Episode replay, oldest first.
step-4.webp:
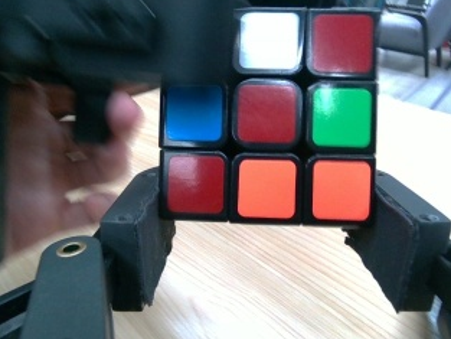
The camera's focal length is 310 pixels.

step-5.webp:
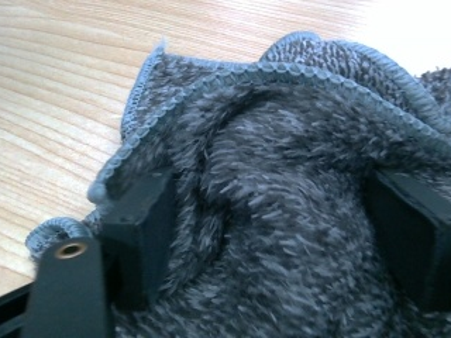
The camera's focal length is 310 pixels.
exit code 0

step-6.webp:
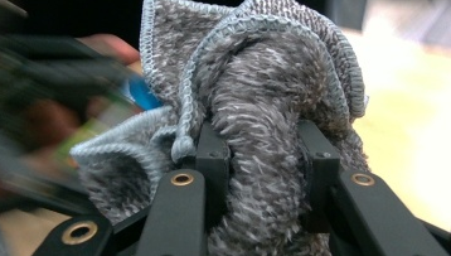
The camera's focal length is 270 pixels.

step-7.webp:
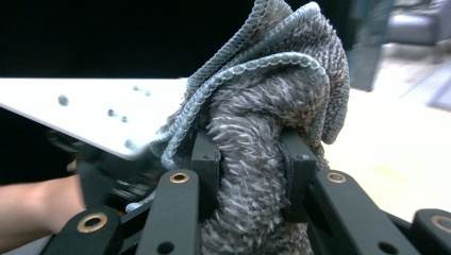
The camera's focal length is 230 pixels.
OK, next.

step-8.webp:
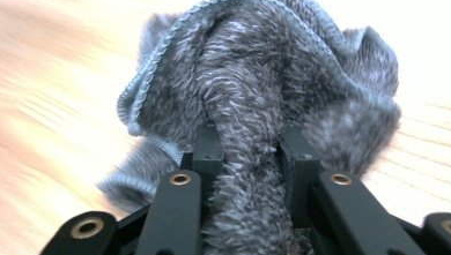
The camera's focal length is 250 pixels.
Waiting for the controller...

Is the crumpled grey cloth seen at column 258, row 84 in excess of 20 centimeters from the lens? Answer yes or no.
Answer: no
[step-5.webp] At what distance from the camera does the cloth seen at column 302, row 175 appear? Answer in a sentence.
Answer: I'd estimate 8.5 centimeters.
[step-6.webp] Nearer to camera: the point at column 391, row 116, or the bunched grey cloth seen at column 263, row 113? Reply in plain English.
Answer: Going with the bunched grey cloth seen at column 263, row 113.
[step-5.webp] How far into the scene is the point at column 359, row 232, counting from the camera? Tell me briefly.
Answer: Roughly 8.2 centimeters from the viewpoint.
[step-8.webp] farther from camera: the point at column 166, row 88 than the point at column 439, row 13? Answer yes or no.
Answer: no
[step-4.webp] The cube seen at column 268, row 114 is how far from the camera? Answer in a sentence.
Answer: I'd estimate 8.1 centimeters.
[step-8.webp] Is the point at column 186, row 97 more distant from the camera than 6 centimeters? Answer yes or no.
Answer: yes
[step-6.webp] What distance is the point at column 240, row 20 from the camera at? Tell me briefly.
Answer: Around 8.7 centimeters.
